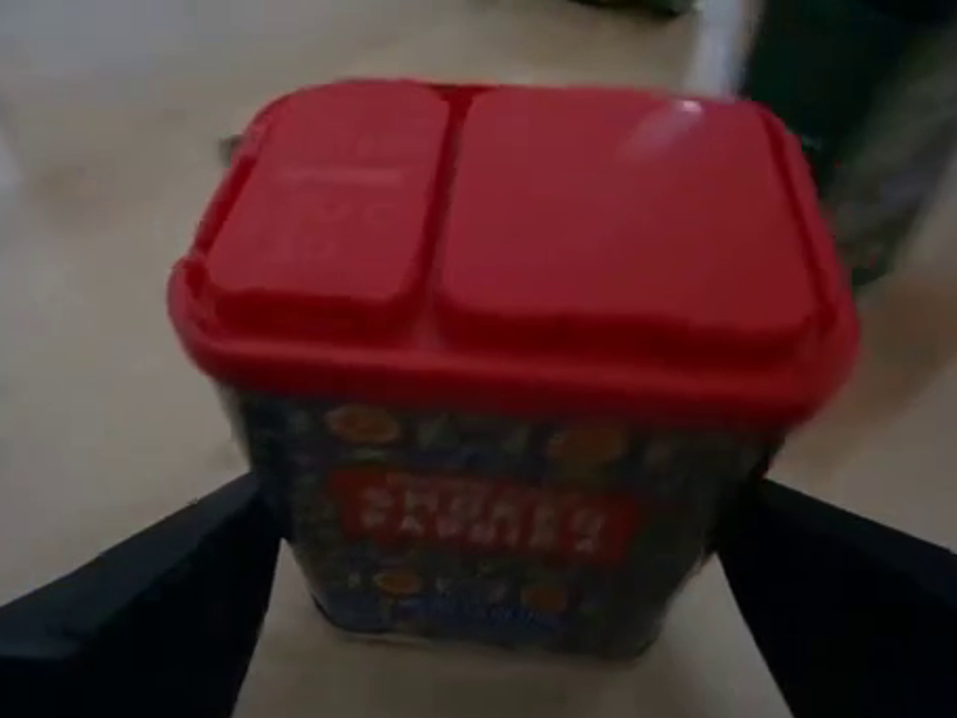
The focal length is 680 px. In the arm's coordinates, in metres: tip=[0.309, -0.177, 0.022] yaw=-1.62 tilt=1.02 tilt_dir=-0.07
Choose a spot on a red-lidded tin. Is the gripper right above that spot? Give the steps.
Red-lidded tin: pixel (494, 360)
Spot straight below the gripper: (499, 502)
Error right in the picture ~ -0.006 m
Error up in the picture ~ -0.012 m (measured in the arm's xy plane; from this camera angle, the point appears above the landing spot)
Picture right, in the arm's axes = (cos(yaw), sin(yaw)) = (cos(-1.62), sin(-1.62)) = (-0.049, -0.999)
Picture up, in the arm's axes = (-sin(yaw), cos(yaw)) = (0.999, -0.049)
Move = error right * picture right + error up * picture up = -0.006 * (-0.049, -0.999) + (-0.012) * (0.999, -0.049) = (-0.012, 0.007) m
Target = tip + move = (0.309, -0.177) + (-0.012, 0.007) = (0.297, -0.170) m
Length of the move = sqrt((-0.012)**2 + 0.007**2) = 0.014 m
Lined up (within 0.02 m)? 0.014 < 0.02, so yes
